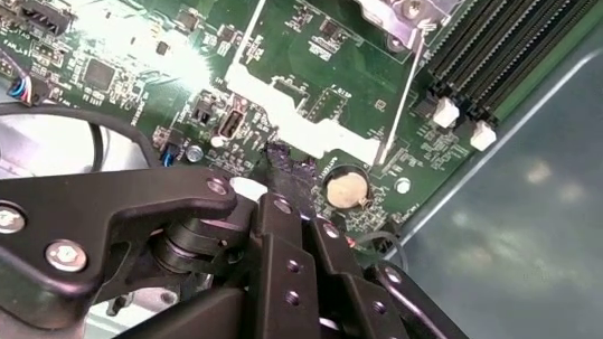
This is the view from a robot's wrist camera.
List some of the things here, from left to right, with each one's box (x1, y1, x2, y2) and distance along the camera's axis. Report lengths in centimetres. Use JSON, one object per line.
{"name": "black cable", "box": [88, 123, 105, 172], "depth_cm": 20.7}
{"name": "black cable", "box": [356, 230, 408, 272], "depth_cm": 22.3}

